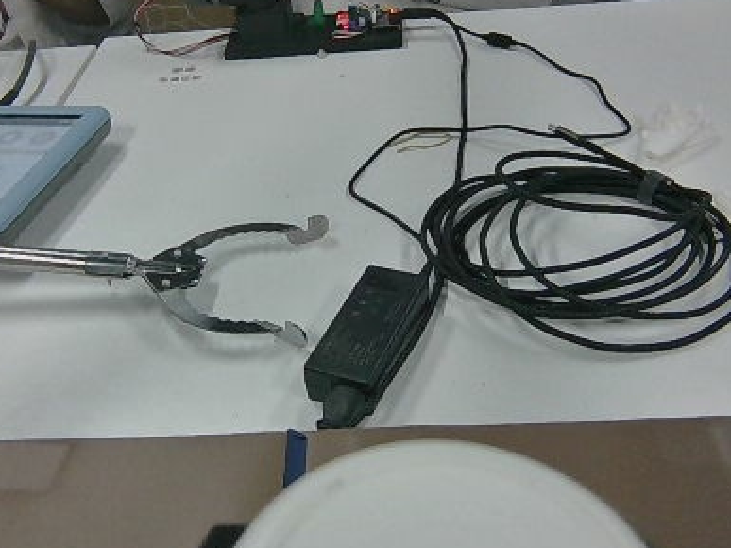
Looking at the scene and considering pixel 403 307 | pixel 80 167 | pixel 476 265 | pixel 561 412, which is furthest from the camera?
pixel 80 167

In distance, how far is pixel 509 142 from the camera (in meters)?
0.768

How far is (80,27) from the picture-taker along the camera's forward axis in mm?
1323

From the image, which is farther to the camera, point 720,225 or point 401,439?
point 720,225

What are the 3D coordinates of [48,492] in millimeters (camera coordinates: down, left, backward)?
(102, 149, -414)

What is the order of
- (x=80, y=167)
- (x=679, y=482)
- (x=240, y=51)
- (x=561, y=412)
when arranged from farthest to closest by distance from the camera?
(x=240, y=51)
(x=80, y=167)
(x=561, y=412)
(x=679, y=482)

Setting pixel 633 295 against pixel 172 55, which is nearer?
pixel 633 295

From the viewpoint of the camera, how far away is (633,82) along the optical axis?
2.732 feet

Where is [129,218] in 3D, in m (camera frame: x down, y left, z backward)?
(-0.046, 0.194, -0.720)

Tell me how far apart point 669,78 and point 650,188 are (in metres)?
0.214

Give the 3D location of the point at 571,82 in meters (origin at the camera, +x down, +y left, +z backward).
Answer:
(-0.185, -0.199, -0.846)

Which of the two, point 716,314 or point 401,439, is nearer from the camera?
point 401,439

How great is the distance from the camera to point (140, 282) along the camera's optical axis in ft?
2.140

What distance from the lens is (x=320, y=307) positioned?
2.020ft

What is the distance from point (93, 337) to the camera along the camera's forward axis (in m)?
0.609

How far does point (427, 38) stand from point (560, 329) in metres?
0.476

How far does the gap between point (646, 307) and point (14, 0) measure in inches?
40.64

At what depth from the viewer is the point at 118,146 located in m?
0.816

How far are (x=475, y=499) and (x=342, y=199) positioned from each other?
599 millimetres

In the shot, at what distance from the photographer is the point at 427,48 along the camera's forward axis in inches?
36.49

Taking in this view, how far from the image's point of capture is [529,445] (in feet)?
1.349

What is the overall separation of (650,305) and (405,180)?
9.52 inches

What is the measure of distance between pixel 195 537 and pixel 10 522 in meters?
0.089
